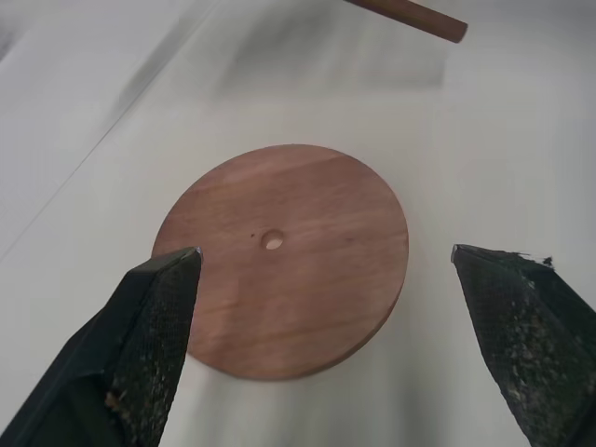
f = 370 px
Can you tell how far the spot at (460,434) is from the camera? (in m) It's about 0.140 meters away.
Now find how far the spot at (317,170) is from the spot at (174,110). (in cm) Somewhere around 15.6 centimeters.
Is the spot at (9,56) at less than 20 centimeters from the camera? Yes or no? No
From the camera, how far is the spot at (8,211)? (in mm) Depth: 280 millimeters.
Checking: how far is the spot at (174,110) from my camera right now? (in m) 0.302 meters from the camera.
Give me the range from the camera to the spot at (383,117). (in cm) The camera is 24.5 centimeters from the spot at (383,117).
